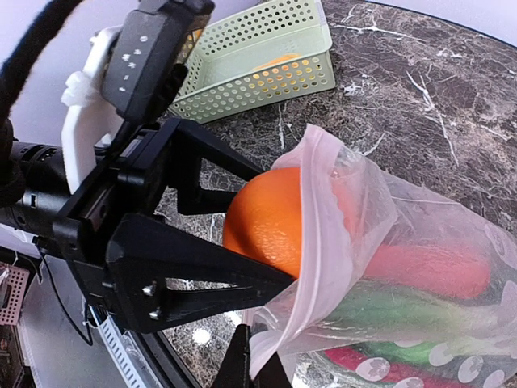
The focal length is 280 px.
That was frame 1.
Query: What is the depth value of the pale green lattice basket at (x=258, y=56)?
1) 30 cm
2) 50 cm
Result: 2
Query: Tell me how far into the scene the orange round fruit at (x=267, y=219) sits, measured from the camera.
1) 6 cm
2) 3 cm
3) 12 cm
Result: 3
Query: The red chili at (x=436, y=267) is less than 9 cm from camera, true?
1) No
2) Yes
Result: 1
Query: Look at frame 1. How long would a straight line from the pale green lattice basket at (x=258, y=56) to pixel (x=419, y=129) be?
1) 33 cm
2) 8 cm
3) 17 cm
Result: 1
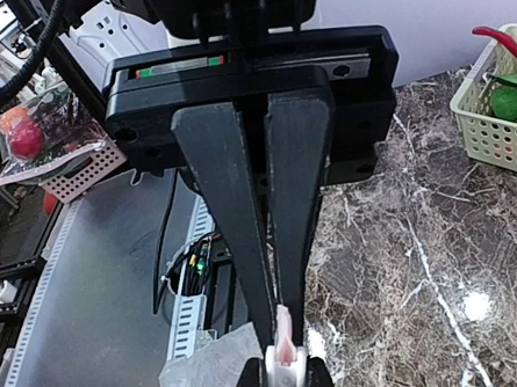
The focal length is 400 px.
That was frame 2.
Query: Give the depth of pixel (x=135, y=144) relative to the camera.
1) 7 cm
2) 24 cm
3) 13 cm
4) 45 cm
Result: 3
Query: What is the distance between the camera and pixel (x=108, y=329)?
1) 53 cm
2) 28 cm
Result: 1
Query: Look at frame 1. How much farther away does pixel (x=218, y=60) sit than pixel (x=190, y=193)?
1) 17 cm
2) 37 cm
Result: 2
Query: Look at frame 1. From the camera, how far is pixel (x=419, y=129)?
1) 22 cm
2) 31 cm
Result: 2
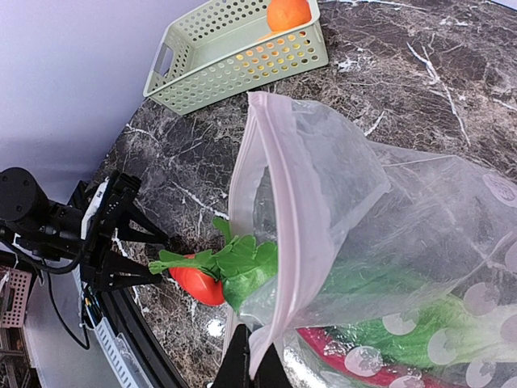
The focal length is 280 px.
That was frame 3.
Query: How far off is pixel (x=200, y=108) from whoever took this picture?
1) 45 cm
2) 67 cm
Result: 1
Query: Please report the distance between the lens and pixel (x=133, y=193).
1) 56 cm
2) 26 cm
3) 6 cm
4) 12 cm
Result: 2
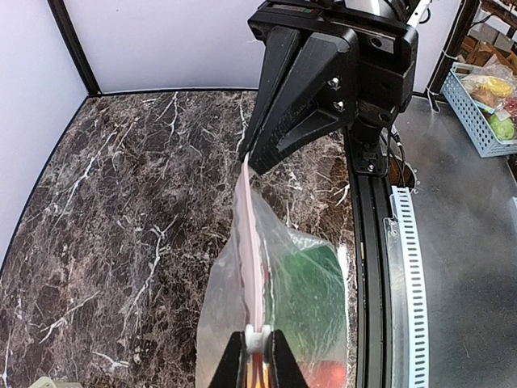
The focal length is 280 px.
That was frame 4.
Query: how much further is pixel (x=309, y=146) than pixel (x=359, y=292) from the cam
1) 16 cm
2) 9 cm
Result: 1
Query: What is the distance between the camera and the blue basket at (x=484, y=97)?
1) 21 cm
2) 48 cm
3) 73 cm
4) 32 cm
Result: 2
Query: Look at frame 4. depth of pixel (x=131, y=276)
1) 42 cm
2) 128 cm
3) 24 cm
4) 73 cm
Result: 1
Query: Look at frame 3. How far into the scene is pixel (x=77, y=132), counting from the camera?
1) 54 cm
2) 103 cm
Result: 1
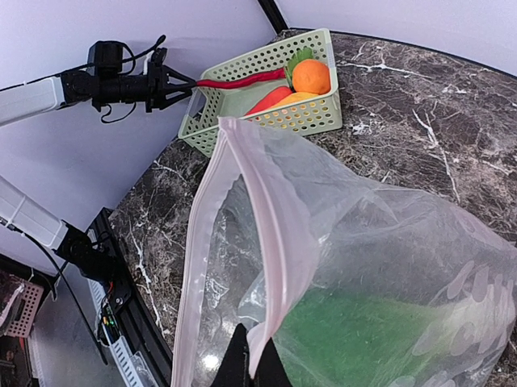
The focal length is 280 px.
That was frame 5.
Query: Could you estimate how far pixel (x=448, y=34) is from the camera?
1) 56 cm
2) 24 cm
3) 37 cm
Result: 3
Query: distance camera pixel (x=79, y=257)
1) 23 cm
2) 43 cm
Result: 2
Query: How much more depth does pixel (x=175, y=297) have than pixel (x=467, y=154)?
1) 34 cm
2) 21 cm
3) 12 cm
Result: 3
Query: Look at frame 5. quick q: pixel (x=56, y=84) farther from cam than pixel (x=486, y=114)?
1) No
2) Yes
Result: 2
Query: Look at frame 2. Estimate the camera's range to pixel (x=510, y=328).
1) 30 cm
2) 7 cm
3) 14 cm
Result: 1
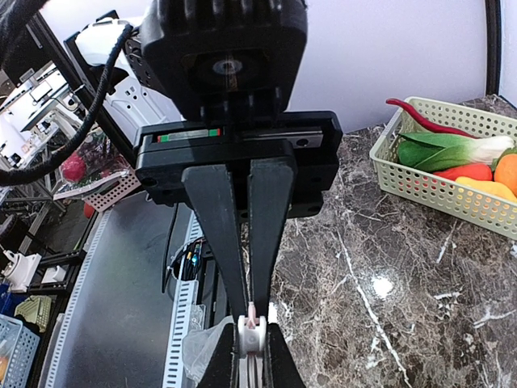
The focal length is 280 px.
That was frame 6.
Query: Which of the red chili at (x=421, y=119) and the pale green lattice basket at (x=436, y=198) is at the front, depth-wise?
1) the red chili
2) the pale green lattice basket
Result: 2
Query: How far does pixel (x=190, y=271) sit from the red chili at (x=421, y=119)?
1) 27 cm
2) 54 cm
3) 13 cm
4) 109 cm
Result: 2
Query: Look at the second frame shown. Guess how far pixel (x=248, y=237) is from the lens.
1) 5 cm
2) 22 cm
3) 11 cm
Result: 3
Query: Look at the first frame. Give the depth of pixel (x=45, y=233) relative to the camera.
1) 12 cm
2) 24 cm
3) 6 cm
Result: 1
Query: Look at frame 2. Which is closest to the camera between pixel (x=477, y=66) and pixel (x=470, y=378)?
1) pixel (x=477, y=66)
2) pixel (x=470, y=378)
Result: 2
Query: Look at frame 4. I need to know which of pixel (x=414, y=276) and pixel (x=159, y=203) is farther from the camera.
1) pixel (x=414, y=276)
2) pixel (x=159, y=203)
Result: 2
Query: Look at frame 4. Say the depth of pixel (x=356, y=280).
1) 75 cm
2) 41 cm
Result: 2
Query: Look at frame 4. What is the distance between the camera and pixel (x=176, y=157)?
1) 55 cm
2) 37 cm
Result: 1
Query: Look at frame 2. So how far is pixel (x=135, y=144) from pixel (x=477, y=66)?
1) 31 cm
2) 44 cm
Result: 2
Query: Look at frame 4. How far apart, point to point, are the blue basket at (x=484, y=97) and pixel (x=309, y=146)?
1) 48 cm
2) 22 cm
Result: 1
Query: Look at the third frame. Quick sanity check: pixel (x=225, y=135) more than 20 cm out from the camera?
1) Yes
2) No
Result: 1
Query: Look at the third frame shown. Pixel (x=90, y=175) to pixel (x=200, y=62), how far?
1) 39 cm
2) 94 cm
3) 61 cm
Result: 1
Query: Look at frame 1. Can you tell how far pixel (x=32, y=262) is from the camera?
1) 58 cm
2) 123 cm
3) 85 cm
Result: 1
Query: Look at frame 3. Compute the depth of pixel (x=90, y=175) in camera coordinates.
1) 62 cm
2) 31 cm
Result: 1
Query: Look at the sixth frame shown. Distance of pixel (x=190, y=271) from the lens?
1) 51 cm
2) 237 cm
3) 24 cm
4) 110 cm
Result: 1
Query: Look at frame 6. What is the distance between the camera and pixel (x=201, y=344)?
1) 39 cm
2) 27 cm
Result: 1
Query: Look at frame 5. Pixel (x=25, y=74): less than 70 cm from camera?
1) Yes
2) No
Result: 1
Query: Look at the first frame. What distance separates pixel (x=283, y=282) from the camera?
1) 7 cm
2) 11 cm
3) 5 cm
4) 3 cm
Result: 2
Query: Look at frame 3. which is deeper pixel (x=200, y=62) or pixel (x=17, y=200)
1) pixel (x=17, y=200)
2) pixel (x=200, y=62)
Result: 2
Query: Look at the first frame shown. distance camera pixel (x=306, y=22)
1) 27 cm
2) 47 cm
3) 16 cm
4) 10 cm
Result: 2
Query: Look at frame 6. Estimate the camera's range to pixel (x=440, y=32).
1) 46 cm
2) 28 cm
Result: 1
